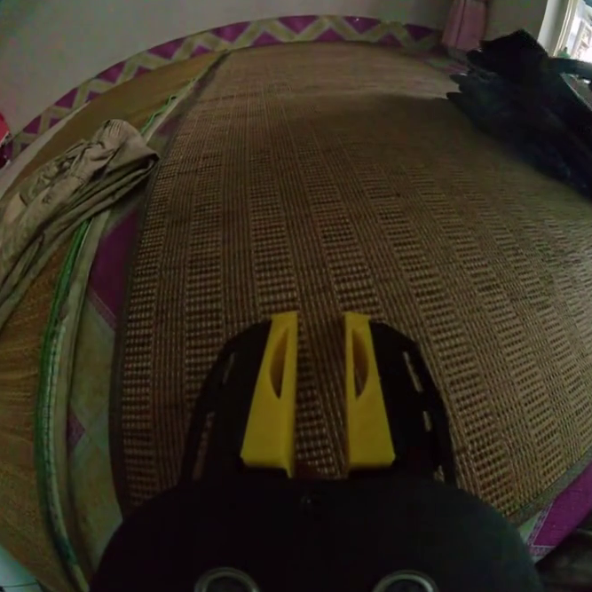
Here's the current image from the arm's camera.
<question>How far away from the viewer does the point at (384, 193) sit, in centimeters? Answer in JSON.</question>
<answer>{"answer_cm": 26.5}</answer>
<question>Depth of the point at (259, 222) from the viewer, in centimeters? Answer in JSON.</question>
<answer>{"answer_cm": 25.5}</answer>
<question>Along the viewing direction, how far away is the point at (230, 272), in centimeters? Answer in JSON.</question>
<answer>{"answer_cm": 22.8}</answer>
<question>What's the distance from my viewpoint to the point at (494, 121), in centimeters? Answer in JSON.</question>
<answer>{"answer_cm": 34.4}</answer>
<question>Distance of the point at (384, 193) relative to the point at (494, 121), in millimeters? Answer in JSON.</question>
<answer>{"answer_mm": 406}</answer>
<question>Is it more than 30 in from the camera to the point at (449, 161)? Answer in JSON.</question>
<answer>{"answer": false}</answer>
